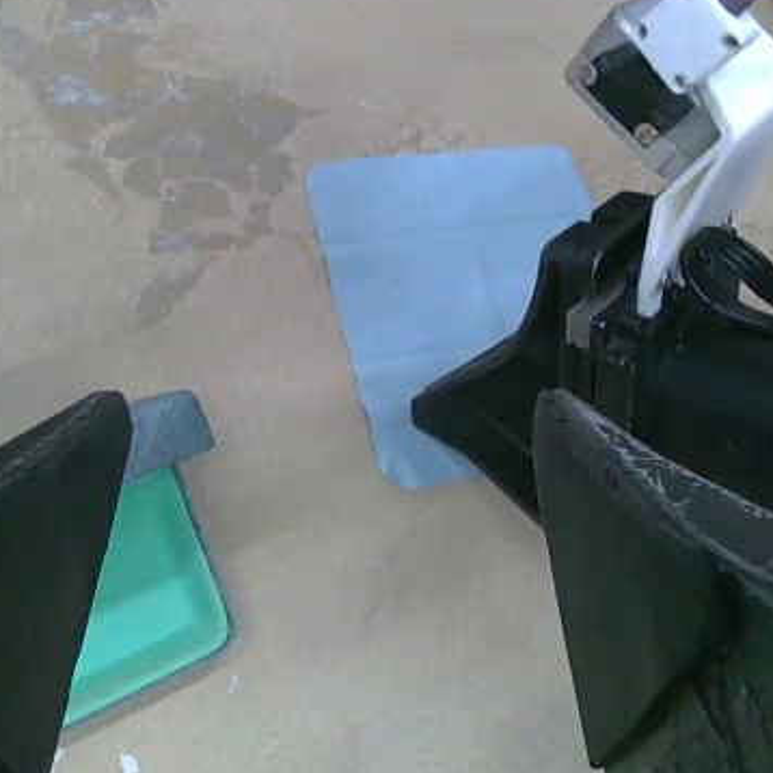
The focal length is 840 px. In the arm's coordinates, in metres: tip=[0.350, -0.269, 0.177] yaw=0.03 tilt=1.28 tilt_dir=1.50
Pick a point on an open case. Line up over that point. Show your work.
Open case: pixel (167, 590)
Going straight down, the gripper lands at: (205, 523)
Offset right in the picture ≈ -0.009 m
Offset up in the picture ≈ -0.020 m
Picture right, in the arm's axes = (cos(yaw), sin(yaw)) = (cos(0.03), sin(0.03)) = (1.000, 0.030)
Picture up, in the arm's axes = (-sin(yaw), cos(yaw)) = (-0.030, 1.000)
Move = offset right * picture right + offset up * picture up = -0.009 * (1.000, 0.030) + (-0.020) * (-0.030, 1.000) = (-0.008, -0.020) m
Goal = tip + move = (0.350, -0.269) + (-0.008, -0.020) = (0.342, -0.289) m
Length of the move = sqrt((-0.008)^2 + (-0.020)^2) = 0.022 m
Lined up before moving (within 0.02 m)? 0.022 >= 0.02, so no
